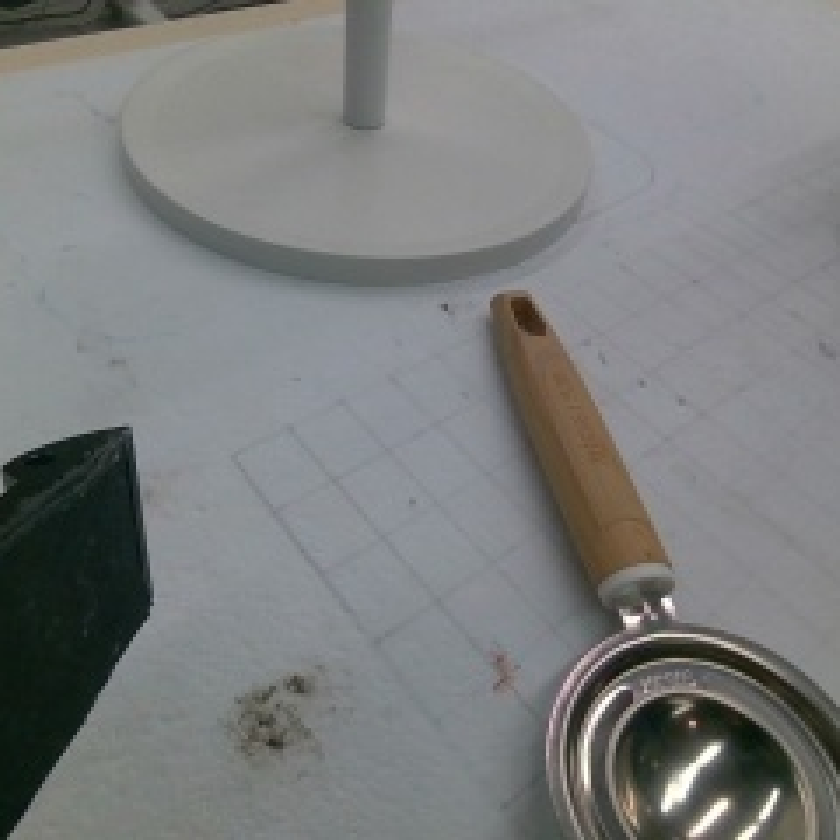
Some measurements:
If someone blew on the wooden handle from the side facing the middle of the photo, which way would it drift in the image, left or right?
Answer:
Right.
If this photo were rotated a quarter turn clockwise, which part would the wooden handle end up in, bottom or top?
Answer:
Bottom.
